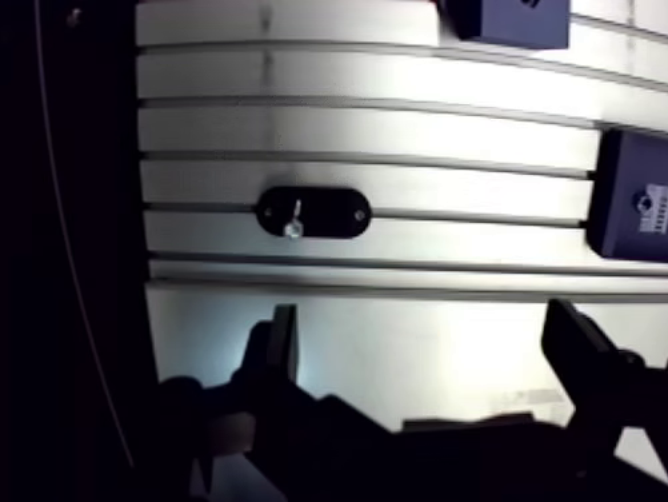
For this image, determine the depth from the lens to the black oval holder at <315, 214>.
45.4 centimetres

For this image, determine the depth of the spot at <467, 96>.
43.2 centimetres

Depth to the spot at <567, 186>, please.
45.6 centimetres

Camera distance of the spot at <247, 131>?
44.7 centimetres

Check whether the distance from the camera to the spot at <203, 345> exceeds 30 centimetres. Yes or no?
Yes

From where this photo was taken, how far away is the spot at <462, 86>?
42.9 centimetres

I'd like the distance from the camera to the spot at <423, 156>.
45.6 centimetres

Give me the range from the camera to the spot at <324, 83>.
43.1 centimetres

